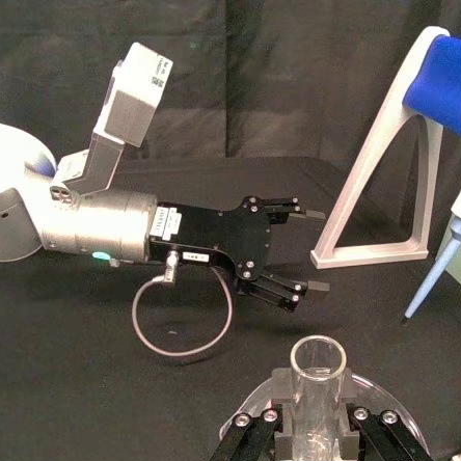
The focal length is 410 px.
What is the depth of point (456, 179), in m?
0.809
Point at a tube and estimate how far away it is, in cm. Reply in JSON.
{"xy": [317, 355], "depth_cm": 14.6}
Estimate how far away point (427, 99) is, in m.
0.384
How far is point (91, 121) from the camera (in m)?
0.664
